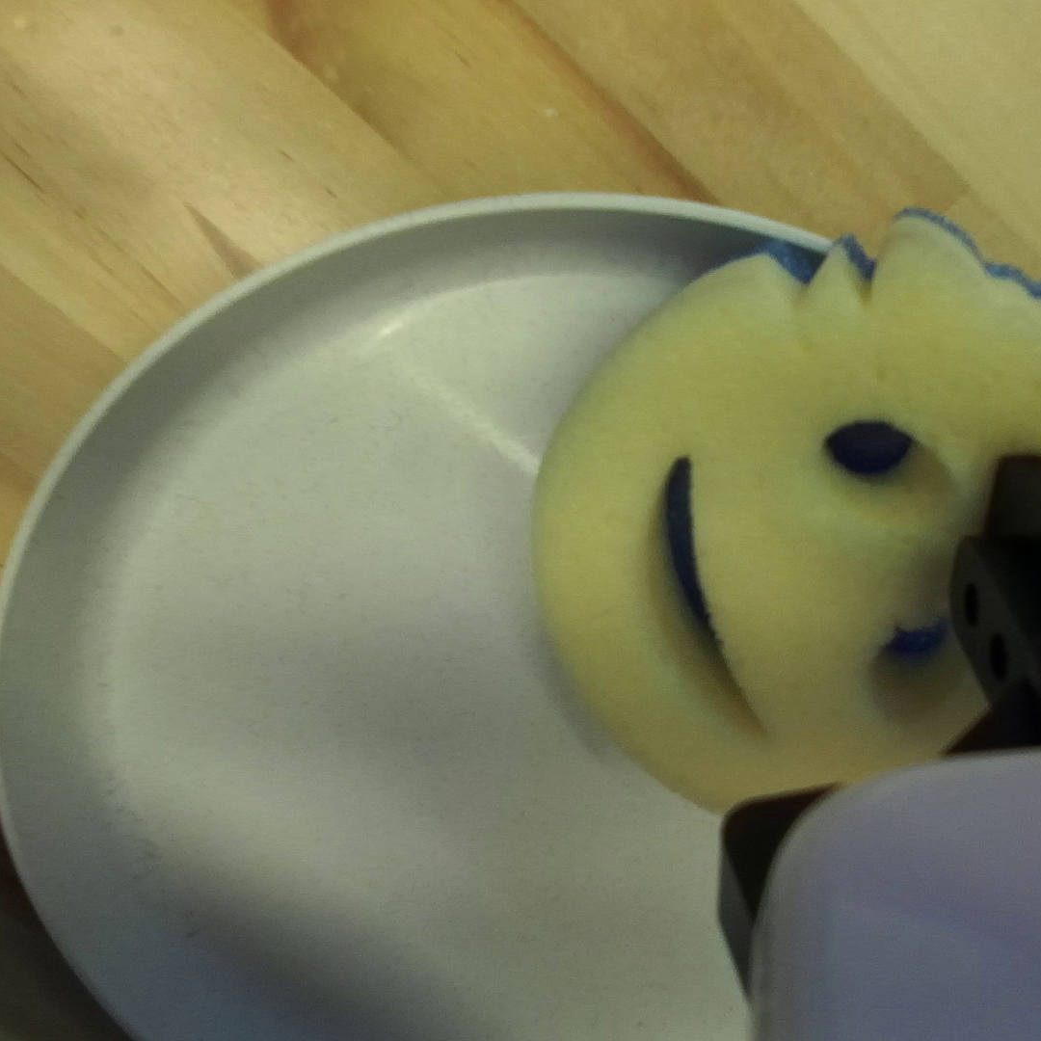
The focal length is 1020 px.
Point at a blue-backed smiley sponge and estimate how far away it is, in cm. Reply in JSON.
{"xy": [803, 521], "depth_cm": 16.0}
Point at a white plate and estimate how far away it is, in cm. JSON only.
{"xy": [302, 636], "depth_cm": 23.0}
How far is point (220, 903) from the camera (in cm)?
25.3
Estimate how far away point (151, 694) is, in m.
0.234
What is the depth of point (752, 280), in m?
0.151
